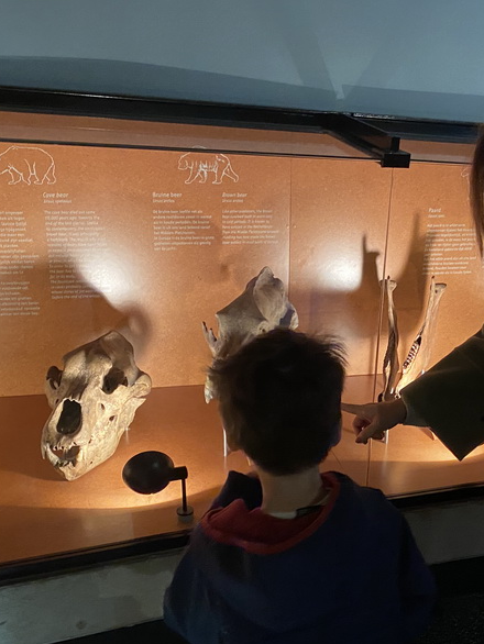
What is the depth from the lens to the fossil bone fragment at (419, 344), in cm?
270.3
